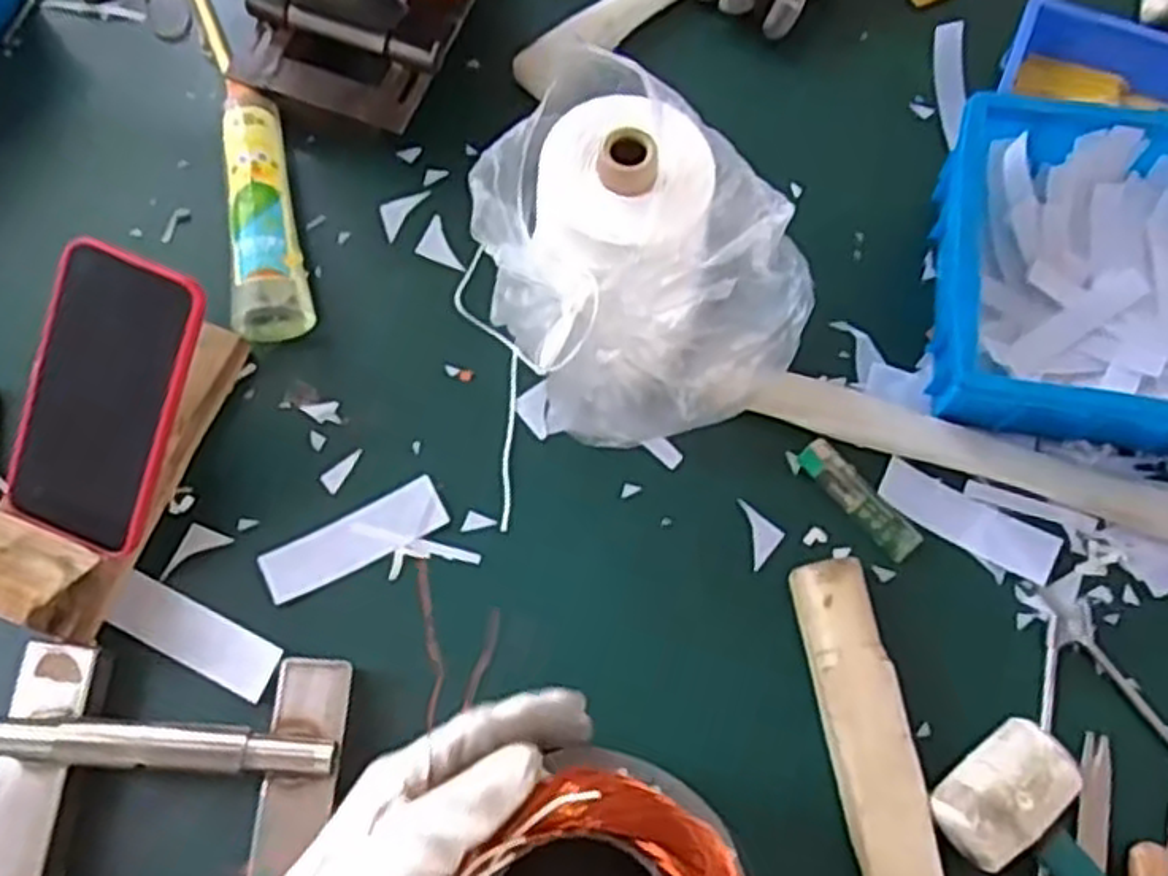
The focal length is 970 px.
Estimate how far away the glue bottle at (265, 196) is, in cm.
63.5
